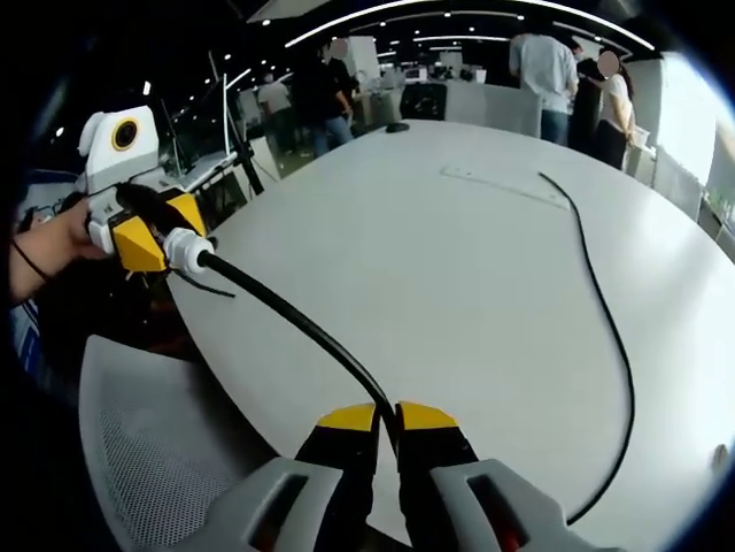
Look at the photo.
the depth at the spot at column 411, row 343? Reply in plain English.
I'd estimate 24.8cm.
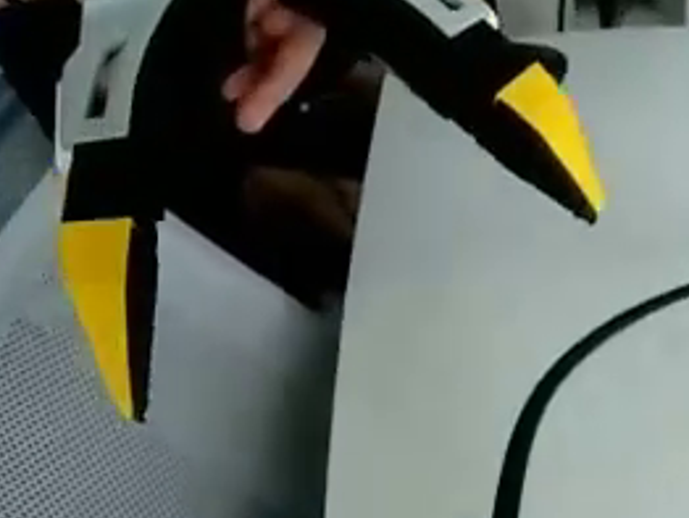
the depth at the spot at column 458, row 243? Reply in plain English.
I'd estimate 33.7cm.
